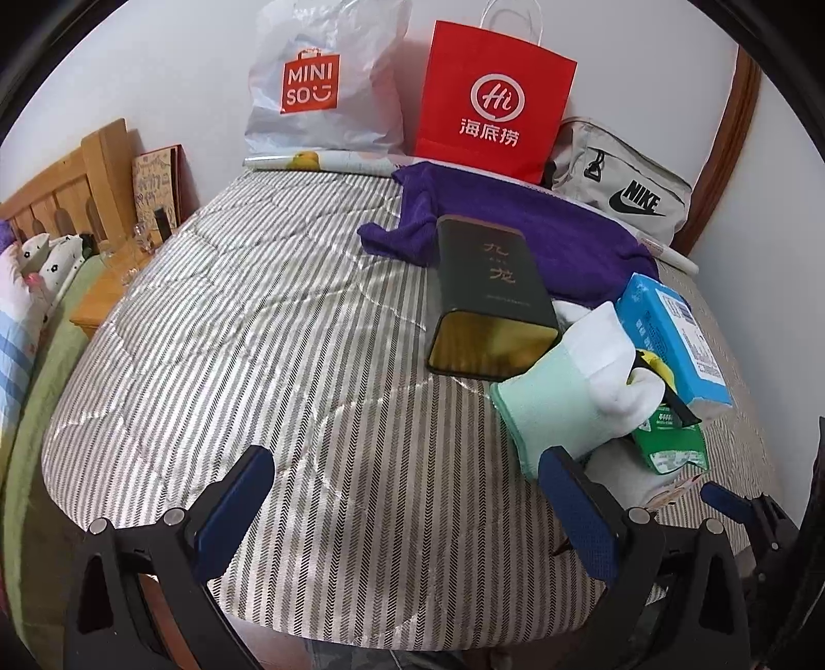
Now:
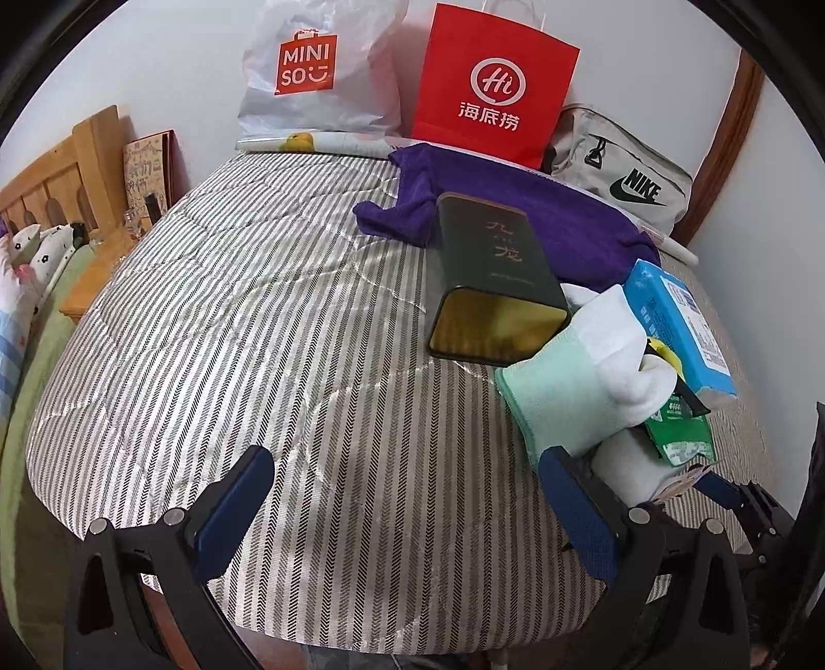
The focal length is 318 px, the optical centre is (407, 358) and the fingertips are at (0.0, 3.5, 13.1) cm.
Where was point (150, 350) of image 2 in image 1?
[166, 365]
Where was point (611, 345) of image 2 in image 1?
[600, 360]
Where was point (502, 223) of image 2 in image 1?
[498, 244]
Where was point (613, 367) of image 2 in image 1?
[602, 381]
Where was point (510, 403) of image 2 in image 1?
[504, 416]
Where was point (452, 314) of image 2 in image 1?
[450, 333]
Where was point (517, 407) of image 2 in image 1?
[511, 420]
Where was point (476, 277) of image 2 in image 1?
[471, 299]
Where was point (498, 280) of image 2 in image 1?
[492, 301]
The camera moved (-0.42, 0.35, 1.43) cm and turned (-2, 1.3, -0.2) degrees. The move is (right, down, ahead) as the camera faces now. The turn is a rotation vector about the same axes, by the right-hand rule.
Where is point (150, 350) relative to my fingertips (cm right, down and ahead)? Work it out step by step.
Match in image 1: (166, 365)
Lens distortion: too large to triangulate
Depth by eye ≈ 17.0 cm
Right of the camera ≈ -18.1 cm
Down from the camera ≈ -0.5 cm
From the fingertips = (right, down, depth) - fingertips = (-18.1, -0.5, 17.0) - (0.0, 3.5, 13.1) = (-18.1, -4.0, 3.9) cm
Between the fingers? no
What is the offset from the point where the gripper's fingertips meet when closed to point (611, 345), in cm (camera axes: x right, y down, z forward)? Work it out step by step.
Match in image 1: (600, 360)
Lens distortion: too large to triangulate
Depth by eye ≈ 15.3 cm
Right of the camera ≈ 11.6 cm
Down from the camera ≈ -0.7 cm
From the fingertips = (right, down, depth) - fingertips = (11.6, -0.7, 15.3) - (0.0, 3.5, 13.1) = (11.6, -4.2, 2.2) cm
Between the fingers? no
